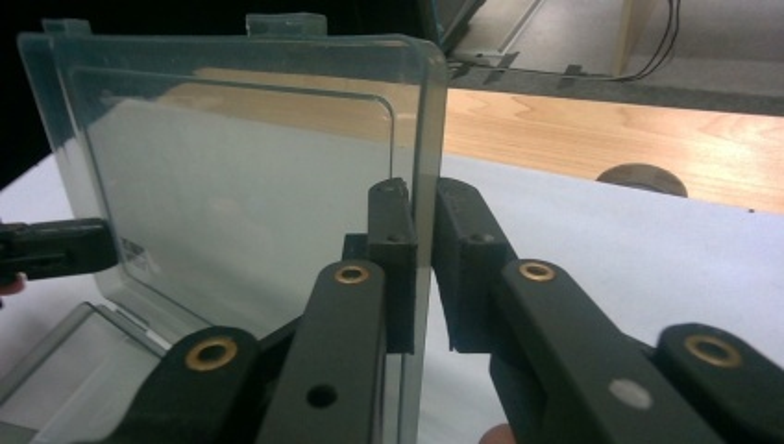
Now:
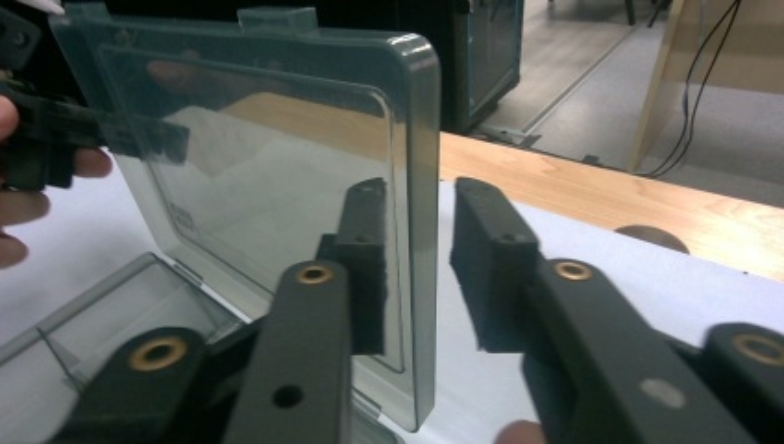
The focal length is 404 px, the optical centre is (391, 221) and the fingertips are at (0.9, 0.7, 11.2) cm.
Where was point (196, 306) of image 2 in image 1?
[147, 355]
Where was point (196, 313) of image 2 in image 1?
[147, 364]
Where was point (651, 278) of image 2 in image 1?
[645, 233]
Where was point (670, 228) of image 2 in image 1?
[662, 162]
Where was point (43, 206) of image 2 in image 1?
out of view
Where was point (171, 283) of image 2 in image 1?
[111, 337]
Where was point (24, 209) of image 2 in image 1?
out of view
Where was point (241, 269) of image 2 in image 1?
[195, 309]
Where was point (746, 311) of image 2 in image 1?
[754, 259]
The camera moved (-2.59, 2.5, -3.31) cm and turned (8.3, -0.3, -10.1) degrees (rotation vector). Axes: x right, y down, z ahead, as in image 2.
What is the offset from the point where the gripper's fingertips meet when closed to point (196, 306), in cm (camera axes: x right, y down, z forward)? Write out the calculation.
Same point in image 1: (147, 355)
Lens distortion: small
With the camera's turn undone = (147, 355) rotated by (-8.3, 0.3, 10.1) degrees = (111, 374)
Parallax in x = 111 − 196 = -85 px
Pixels from centre = 111 − 391 = -280 px
Depth = (focal length × move right − pixels from centre × move ahead) / parallax = (404 × (-2.59) − (-280) × (-3.31)) / (-85) = (-1046.36 − 926.8) / (-85) = -1973.16 / (-85) = 23.2 cm
Right of the camera = (x − centre x) × depth / focal length = (196 − 391) × 23.2 / 404 = -11.2 cm
Down from the camera = (y − centre y) × depth / focal length = (306 − 221) × 23.2 / 404 = 4.9 cm
Offset = (right, down, depth) − fingertips = (-11.2, 4.9, 23.2) − (0.9, 0.7, 11.2) = (-12.1, 4.2, 12.0) cm
Is that point where the fingertips would close? no
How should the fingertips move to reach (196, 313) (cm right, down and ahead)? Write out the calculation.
Same point in image 1: (147, 364)
Lens distortion: small
With the camera's turn undone = (147, 364) rotated by (-8.3, 0.3, 10.1) degrees = (108, 384)
Parallax in x = 108 − 196 = -88 px
Pixels from centre = 108 − 391 = -283 px
Depth = (focal length × move right − pixels from centre × move ahead) / parallax = (404 × (-2.59) − (-283) × (-3.31)) / (-88) = (-1046.36 − 936.73) / (-88) = -1983.09 / (-88) = 22.5 cm
Right of the camera = (x − centre x) × depth / focal length = (196 − 391) × 22.5 / 404 = -10.9 cm
Down from the camera = (y − centre y) × depth / focal length = (313 − 221) × 22.5 / 404 = 5.1 cm
Offset = (right, down, depth) − fingertips = (-10.9, 5.1, 22.5) − (0.9, 0.7, 11.2) = (-11.8, 4.4, 11.3) cm
Is that point where the fingertips would close? no
